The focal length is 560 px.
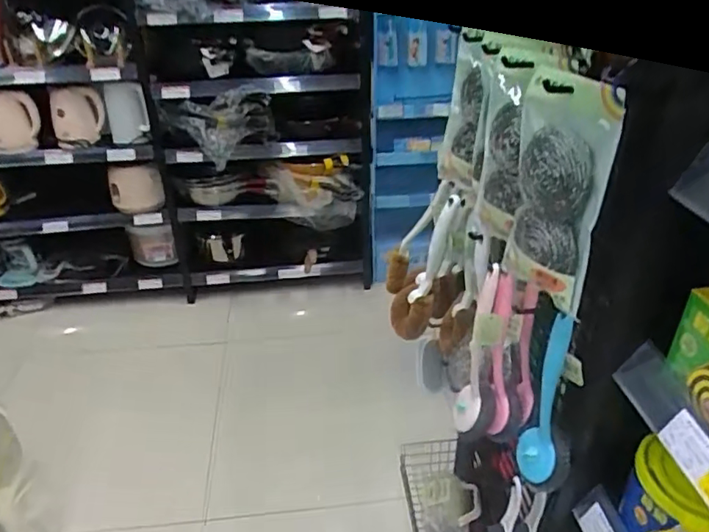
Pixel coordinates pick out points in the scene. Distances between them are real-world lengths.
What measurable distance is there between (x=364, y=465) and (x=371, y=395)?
0.826 feet

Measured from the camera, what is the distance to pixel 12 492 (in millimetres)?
1396

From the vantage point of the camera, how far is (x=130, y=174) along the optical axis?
2.654 m

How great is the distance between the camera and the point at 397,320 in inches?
42.44

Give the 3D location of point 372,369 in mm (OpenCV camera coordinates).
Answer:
(65, 365, 1982)

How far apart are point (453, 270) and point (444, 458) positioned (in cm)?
59.3

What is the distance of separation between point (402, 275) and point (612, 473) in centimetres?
51.9

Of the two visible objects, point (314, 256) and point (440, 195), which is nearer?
point (440, 195)

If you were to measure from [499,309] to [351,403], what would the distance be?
1.469 meters

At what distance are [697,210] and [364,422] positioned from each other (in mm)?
1711

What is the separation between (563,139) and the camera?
55.1 centimetres

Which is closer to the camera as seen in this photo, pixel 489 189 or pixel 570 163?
pixel 570 163

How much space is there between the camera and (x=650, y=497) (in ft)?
2.130

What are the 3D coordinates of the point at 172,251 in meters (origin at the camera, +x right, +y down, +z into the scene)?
(-0.893, -0.070, 2.750)

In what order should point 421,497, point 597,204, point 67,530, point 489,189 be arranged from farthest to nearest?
point 67,530 → point 421,497 → point 489,189 → point 597,204

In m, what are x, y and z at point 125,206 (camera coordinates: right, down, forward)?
(-1.103, -0.288, 2.701)

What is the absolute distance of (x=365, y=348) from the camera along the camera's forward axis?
76.67 inches

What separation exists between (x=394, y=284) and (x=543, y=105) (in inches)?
23.53

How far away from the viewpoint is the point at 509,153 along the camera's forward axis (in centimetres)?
69.3

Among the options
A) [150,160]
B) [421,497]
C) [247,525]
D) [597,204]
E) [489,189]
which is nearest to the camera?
[597,204]

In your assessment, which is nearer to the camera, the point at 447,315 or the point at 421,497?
the point at 447,315

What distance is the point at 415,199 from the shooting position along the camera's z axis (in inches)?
111.34

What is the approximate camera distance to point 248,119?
2.527 m
